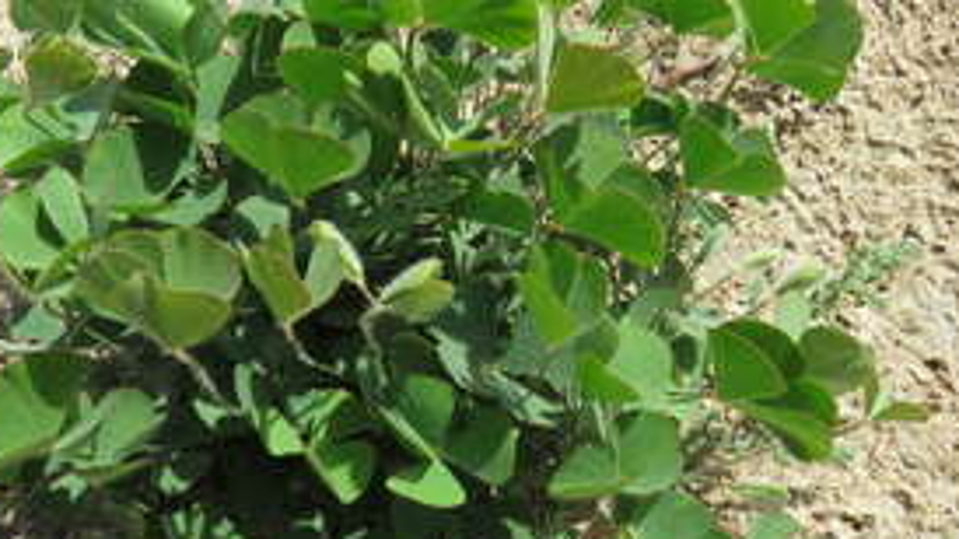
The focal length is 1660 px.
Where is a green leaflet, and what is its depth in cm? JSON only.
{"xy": [162, 281], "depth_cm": 23.0}
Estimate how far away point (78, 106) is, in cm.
25.5
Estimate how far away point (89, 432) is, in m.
0.242
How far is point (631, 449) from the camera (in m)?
0.238
